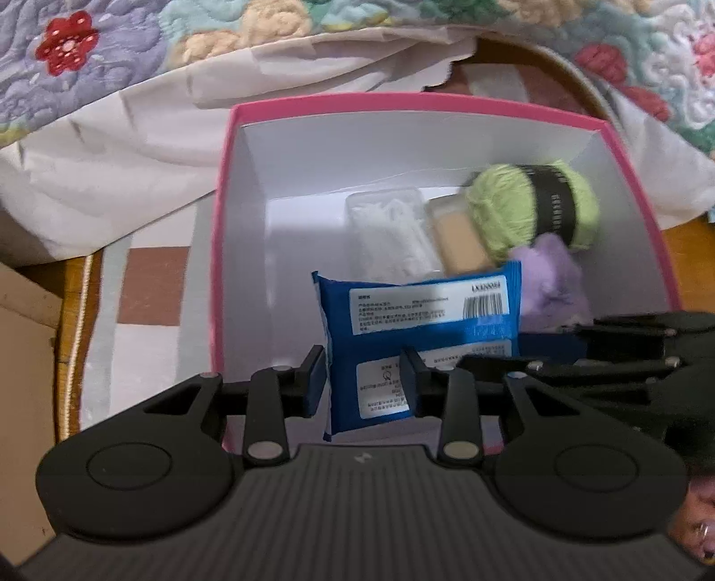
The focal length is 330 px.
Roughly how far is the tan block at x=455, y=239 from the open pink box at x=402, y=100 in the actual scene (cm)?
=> 10cm
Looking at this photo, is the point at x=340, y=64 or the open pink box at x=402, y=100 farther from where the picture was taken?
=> the point at x=340, y=64
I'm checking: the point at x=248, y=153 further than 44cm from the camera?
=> no
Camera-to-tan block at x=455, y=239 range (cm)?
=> 23cm
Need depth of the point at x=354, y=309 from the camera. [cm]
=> 15cm
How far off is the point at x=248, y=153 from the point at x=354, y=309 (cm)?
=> 13cm
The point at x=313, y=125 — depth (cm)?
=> 19cm
